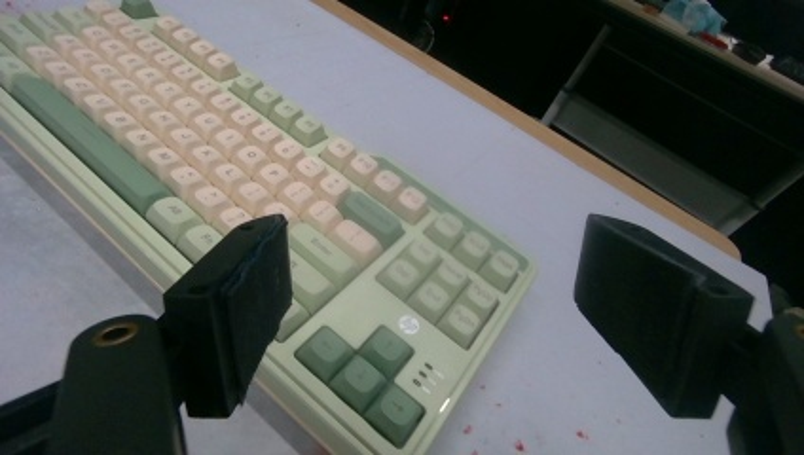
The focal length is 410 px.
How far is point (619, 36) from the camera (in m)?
1.40
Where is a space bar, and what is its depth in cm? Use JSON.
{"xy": [95, 148], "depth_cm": 20.7}
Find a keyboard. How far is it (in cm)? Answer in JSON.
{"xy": [171, 143], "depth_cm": 22.9}
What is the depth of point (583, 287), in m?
0.10
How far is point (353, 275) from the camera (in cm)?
20.6
